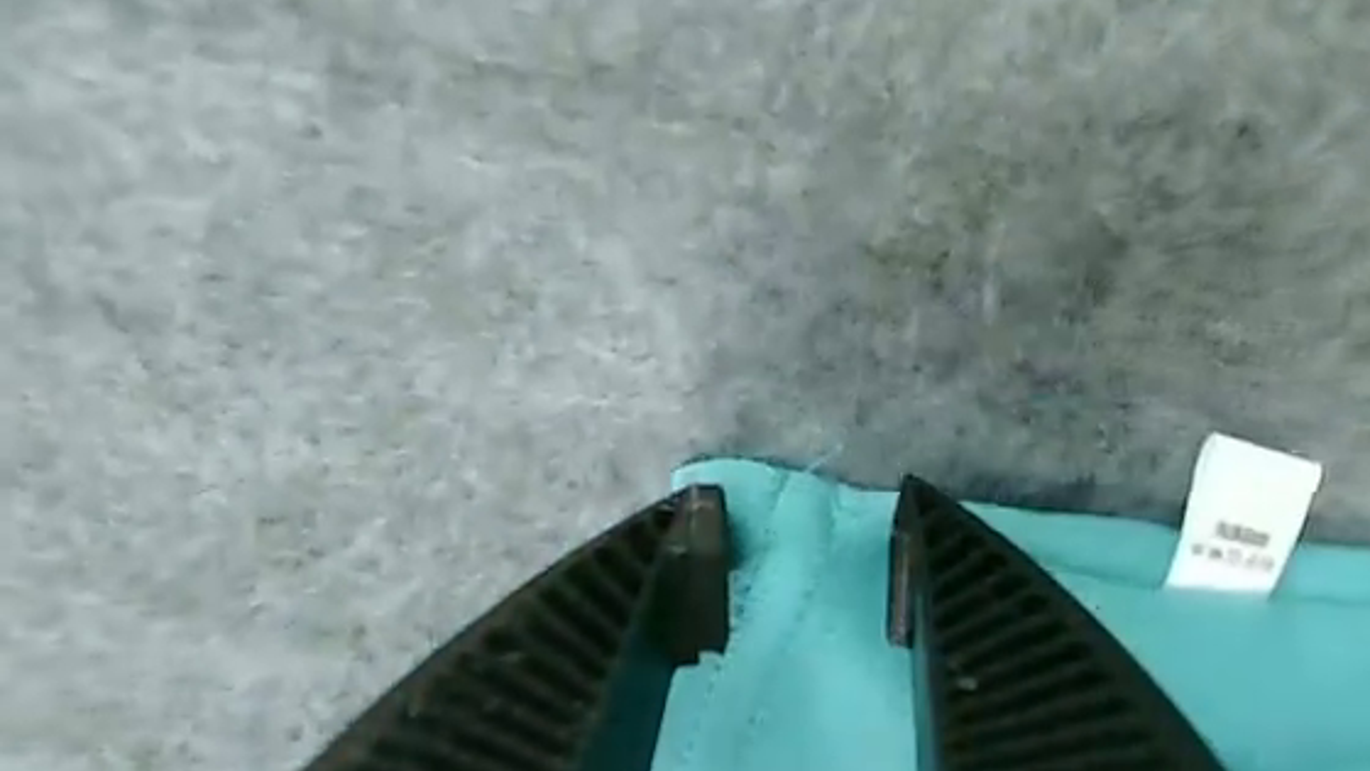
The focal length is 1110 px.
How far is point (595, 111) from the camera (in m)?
0.115
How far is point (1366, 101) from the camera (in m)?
0.114
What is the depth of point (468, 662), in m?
0.097
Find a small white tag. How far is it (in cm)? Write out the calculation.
Position in the image: (1244, 515)
Edge pixels: (1224, 590), (1264, 449)
Size in pixels = sqrt((1264 - 1224)^2 + (590 - 449)^2) = 147 px
True size ≈ 1.8 cm
Distance = focal length * true size / size in pixels = 1110 * 1.8 / 147 = 13.6 cm
